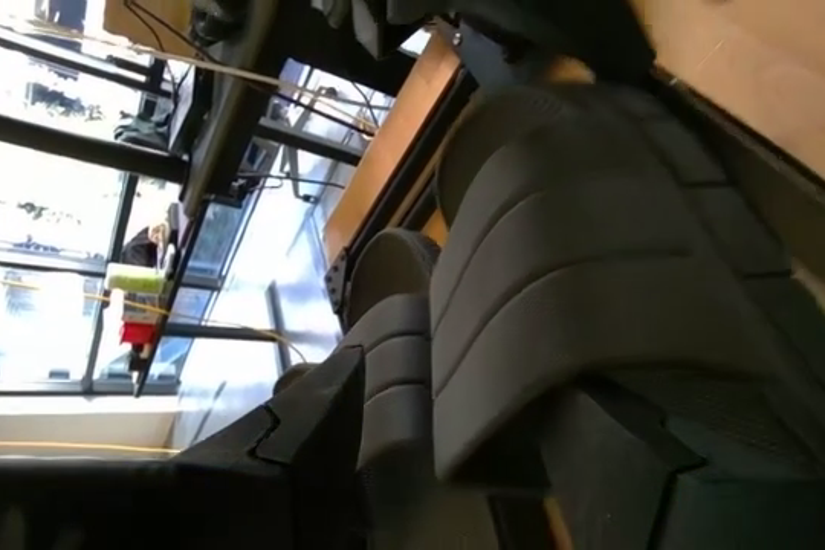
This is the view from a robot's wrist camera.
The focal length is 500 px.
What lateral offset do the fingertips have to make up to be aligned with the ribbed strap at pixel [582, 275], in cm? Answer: Right 2.3cm
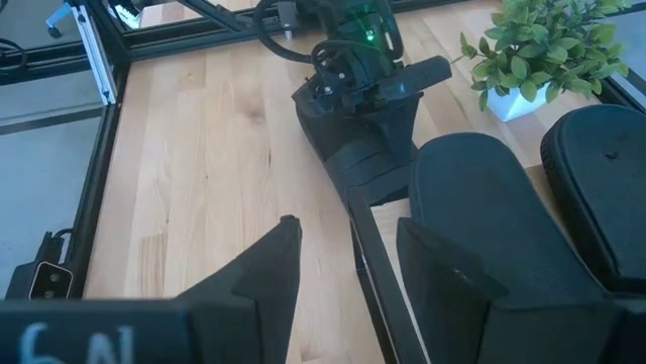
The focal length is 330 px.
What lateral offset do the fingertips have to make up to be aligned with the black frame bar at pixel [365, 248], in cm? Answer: Right 1.6cm
